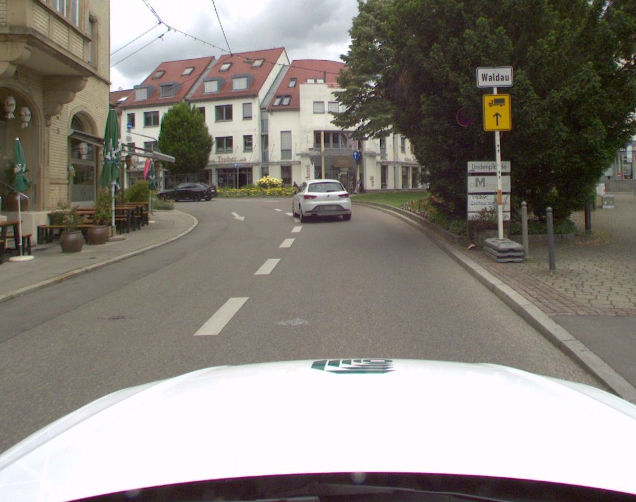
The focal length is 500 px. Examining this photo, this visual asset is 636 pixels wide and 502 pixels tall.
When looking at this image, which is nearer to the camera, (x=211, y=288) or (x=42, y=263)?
(x=211, y=288)

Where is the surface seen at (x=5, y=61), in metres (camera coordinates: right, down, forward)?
(-6.36, -3.83, 10.01)

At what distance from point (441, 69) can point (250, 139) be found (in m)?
42.5

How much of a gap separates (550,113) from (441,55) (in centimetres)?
256

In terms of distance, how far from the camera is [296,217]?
19.3 meters

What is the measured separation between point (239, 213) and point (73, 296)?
16.1 meters

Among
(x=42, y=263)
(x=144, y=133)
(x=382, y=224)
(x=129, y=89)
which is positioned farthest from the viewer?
(x=129, y=89)

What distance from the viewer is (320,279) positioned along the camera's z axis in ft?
25.2

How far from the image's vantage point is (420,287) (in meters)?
6.77

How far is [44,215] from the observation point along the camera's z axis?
13059 mm

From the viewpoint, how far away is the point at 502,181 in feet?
29.6

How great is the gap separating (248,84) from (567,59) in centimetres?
4446

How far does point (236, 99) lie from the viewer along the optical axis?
1936 inches

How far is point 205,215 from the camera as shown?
23243mm

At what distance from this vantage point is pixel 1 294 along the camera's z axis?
7273mm

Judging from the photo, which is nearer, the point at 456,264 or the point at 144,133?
the point at 456,264

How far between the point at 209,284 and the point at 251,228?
341 inches

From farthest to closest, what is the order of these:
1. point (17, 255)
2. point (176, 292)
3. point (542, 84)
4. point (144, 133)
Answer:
point (144, 133) → point (17, 255) → point (542, 84) → point (176, 292)

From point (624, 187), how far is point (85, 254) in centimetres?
3971

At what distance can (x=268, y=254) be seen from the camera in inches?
401

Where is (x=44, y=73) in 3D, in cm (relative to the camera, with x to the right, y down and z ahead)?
(-704, -454, 1269)

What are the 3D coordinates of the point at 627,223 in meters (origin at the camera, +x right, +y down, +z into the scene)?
(9.04, -0.80, 14.03)

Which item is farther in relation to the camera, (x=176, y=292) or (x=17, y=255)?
(x=17, y=255)
